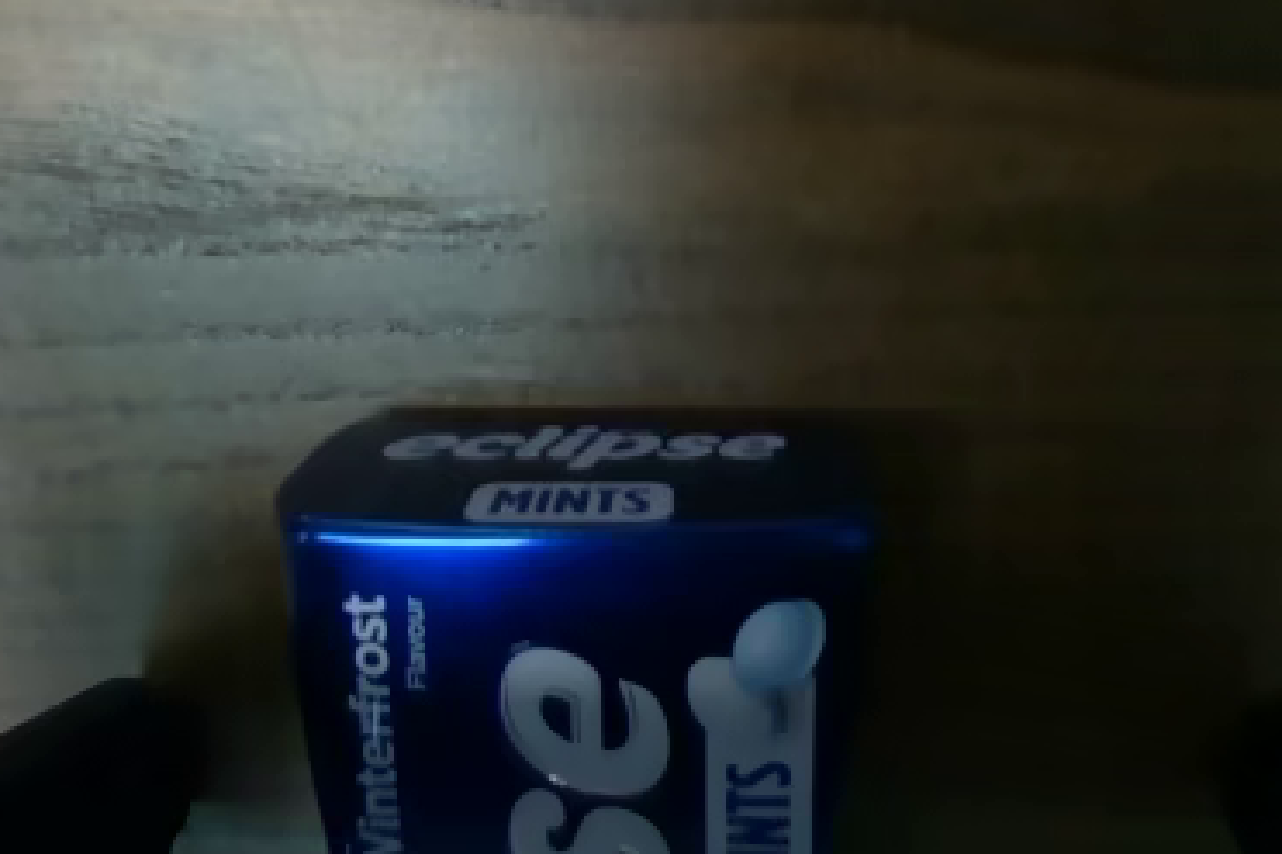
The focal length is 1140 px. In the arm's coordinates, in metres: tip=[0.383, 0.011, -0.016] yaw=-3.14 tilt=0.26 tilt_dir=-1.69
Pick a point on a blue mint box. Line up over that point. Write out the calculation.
Blue mint box: pixel (589, 696)
Where the gripper would land: (719, 690)
Gap right in the image ≈ -0.010 m
Gap up in the image ≈ 0.013 m
Image right, in the arm's axes = (cos(yaw), sin(yaw)) = (cos(-3.14), sin(-3.14)) = (-1.000, -0.002)
Image up, in the arm's axes = (-sin(yaw), cos(yaw)) = (0.002, -1.000)
Move = gap right * image right + gap up * image up = -0.010 * (-1.000, -0.002) + 0.013 * (0.002, -1.000) = (0.010, -0.013) m
New position = tip + move = (0.383, 0.011) + (0.010, -0.013) = (0.393, -0.002) m
Distance to move = sqrt(0.010^2 + (-0.013)^2) = 0.016 m
Already lined up (within 0.02 m)? 0.016 < 0.02, so yes
